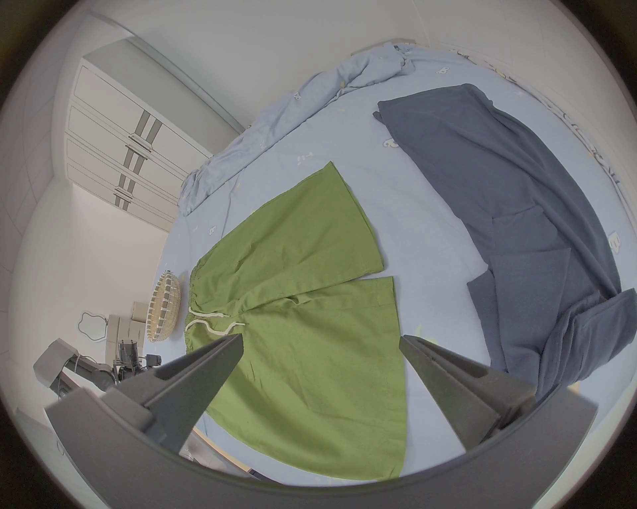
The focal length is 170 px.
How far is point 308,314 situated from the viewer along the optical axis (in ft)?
0.768

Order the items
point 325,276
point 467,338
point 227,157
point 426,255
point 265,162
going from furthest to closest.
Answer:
point 227,157 → point 265,162 → point 325,276 → point 426,255 → point 467,338

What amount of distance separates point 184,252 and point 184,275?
0.151 meters

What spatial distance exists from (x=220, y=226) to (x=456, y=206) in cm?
60.6

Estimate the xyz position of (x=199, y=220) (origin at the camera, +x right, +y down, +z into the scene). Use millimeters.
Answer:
(-547, -159, 689)

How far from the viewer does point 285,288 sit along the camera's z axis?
25.5cm

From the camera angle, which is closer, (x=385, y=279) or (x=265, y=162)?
(x=385, y=279)

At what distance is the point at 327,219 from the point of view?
0.288m

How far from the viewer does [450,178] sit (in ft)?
0.652

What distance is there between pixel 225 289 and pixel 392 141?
45.9 centimetres

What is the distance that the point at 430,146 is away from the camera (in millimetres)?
229

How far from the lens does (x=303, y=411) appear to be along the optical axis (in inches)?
7.18

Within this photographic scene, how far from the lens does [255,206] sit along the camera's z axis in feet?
1.433

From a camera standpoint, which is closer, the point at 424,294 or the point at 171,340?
the point at 424,294

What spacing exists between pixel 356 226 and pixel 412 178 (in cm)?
12.4

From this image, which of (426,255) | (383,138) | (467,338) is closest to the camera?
(467,338)

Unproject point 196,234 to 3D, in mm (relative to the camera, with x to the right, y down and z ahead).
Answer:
(-511, -87, 633)

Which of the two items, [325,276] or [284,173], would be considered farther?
[284,173]

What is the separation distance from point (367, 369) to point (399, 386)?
4.1 centimetres

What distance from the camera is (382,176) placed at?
26.8cm

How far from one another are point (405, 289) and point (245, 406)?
313mm

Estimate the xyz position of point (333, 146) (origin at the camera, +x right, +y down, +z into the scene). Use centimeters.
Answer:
(3.6, -25.9, 36.9)

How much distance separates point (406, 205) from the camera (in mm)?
229
